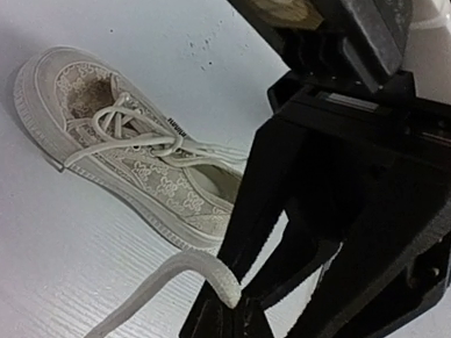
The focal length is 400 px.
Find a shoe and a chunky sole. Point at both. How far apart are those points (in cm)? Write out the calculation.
Shoe: pixel (85, 113), depth ~ 31.8 cm
Chunky sole: pixel (188, 239), depth ~ 34.9 cm
Difference in the image plane ~ 14.4 cm
Depth difference = 34.9 - 31.8 = 3.1 cm
Total distance = sqrt(difference in the image plane**2 + depth difference**2) = sqrt(14.4**2 + 3.1**2) = 14.7 cm
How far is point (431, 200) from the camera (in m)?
0.097
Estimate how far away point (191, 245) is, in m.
0.357
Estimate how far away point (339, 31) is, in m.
0.081
